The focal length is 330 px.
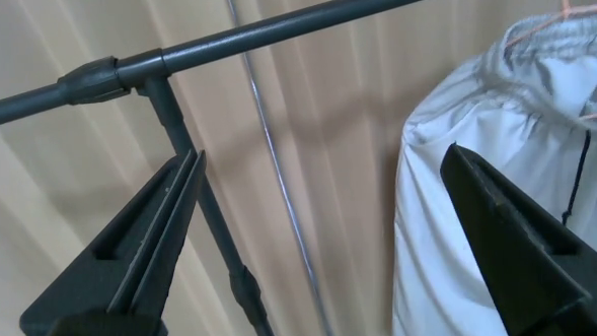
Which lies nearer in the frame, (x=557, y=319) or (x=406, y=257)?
(x=557, y=319)

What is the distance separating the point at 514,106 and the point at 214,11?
16.49 inches

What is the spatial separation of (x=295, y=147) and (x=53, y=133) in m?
0.392

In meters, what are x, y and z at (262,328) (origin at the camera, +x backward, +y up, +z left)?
(-0.427, -0.208, 0.048)

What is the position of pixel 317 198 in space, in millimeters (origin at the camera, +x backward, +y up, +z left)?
(-710, -65, -40)

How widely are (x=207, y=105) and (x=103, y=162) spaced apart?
0.665 feet

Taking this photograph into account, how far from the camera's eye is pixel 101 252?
0.100 meters

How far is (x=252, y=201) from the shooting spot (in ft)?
2.257

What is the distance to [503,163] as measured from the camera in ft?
1.332

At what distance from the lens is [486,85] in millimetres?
403

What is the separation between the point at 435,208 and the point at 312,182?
252 mm

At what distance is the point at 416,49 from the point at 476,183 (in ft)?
1.865

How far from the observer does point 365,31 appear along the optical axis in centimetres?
58.0

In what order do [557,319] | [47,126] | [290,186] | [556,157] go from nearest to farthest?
[557,319] < [556,157] < [47,126] < [290,186]

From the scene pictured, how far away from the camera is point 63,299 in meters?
0.084

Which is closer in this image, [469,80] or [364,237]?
[469,80]

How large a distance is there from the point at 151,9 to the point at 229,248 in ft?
1.234

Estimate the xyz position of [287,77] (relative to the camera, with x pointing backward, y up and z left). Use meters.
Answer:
(-0.576, 0.155, 0.020)

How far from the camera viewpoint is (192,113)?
59.5 centimetres

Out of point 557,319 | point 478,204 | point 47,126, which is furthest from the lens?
point 47,126

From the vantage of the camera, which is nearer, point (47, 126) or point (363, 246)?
point (47, 126)

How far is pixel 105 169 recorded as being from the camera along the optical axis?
1.889ft

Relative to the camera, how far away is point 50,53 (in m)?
0.466
